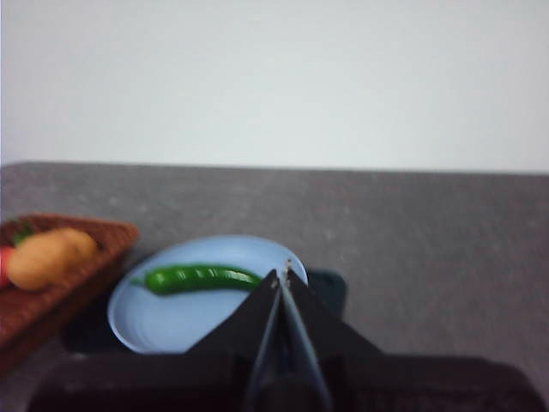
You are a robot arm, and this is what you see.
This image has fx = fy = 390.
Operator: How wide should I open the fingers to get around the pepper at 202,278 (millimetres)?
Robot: 29 millimetres.
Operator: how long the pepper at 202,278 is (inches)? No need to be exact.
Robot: 5 inches.
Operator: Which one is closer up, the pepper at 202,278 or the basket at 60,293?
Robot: The basket.
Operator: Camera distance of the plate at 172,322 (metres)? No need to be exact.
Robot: 0.39 metres.
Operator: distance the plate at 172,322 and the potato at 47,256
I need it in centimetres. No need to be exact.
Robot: 16 centimetres.
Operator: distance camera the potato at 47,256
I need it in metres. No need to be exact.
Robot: 0.42 metres.
